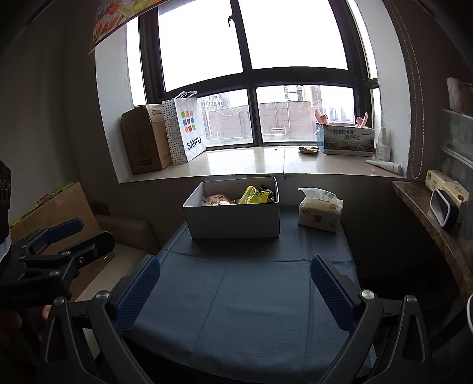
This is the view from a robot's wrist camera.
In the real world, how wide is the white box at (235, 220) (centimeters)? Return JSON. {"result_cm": 28.5}
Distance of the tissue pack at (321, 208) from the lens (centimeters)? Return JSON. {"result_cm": 50.5}
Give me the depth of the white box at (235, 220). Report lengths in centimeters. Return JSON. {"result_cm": 53.8}
